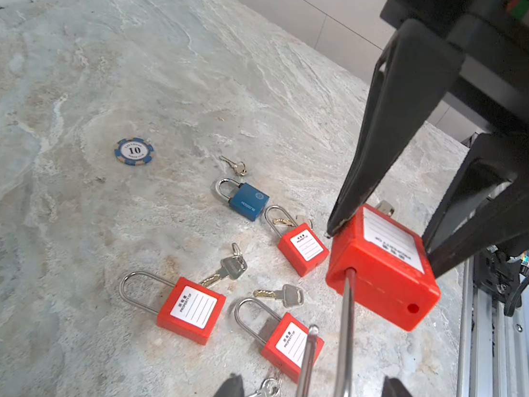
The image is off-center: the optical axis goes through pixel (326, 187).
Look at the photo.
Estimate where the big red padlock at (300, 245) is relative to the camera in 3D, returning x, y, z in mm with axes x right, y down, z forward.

(-13, 39, 357)

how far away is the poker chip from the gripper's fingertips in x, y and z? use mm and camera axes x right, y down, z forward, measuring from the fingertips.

(-205, -115, 280)

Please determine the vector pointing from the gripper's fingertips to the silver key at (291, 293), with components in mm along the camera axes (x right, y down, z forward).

(-21, 33, 245)

